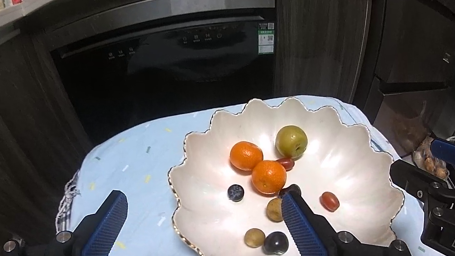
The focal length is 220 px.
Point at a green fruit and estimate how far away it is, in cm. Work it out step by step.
Position in the image: (291, 141)
Opposite edges: (287, 158), (295, 125)
Span in pixels = sqrt((295 - 287)^2 + (158 - 125)^2) = 34 px
Physical span ≈ 4.8 cm
Distance from the camera = focal length * physical span / span in pixels = 220 * 4.8 / 34 = 31.1 cm
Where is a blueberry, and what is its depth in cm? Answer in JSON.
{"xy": [235, 192], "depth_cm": 26.6}
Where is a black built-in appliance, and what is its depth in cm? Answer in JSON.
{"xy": [171, 70], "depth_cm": 53.0}
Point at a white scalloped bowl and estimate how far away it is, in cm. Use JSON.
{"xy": [364, 211], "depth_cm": 20.4}
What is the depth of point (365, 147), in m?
0.24
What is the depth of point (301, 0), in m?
0.42
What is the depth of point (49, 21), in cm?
38.1
